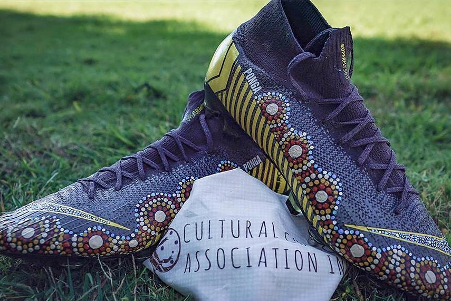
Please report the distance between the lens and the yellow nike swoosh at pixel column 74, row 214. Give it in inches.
21.4
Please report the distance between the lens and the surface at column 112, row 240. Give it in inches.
21.4
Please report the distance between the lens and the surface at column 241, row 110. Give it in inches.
23.7
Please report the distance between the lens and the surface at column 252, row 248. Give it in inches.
20.5
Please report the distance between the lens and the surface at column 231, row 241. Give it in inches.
20.8
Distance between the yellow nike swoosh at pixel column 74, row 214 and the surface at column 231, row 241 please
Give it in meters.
0.125
